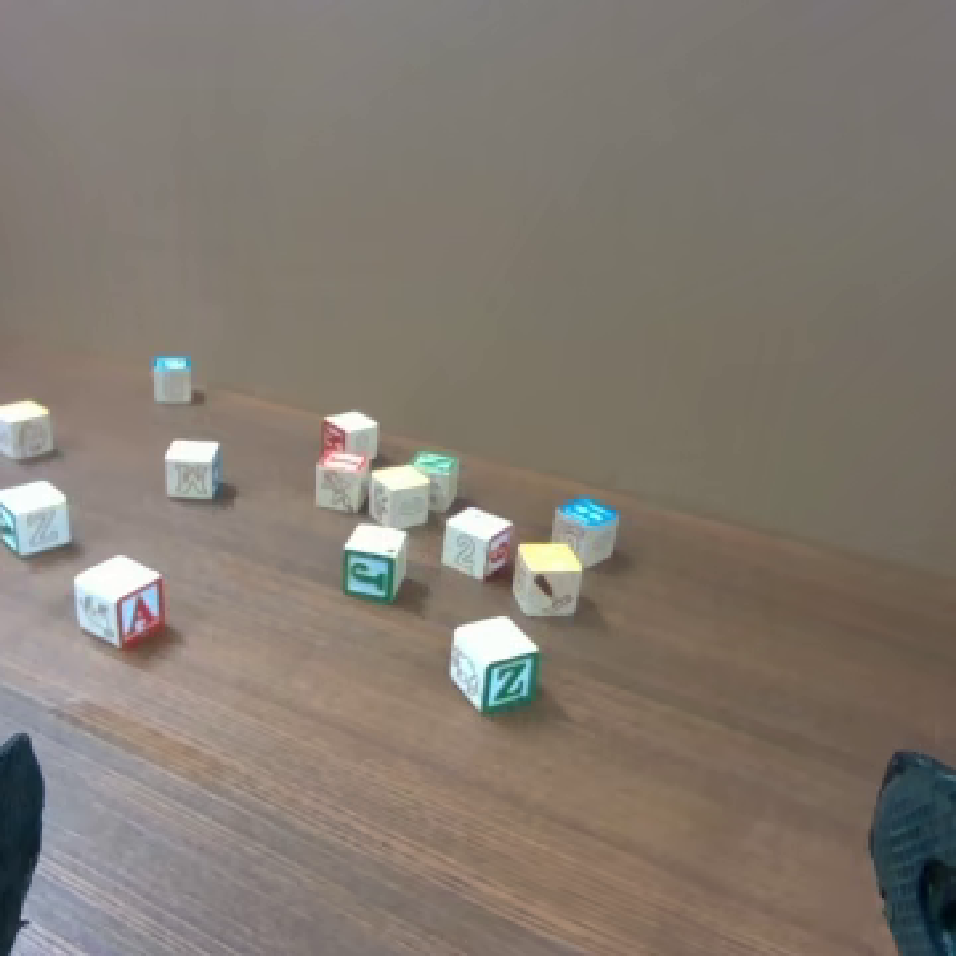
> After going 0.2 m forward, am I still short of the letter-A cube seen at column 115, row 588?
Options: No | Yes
Yes
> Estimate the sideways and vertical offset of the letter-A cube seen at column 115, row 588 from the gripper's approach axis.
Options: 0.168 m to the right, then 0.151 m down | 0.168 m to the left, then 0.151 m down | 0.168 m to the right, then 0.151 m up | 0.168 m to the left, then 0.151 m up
0.168 m to the left, then 0.151 m down
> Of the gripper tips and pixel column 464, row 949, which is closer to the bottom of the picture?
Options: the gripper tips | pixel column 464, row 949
pixel column 464, row 949
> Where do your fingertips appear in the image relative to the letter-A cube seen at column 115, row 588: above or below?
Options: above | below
below
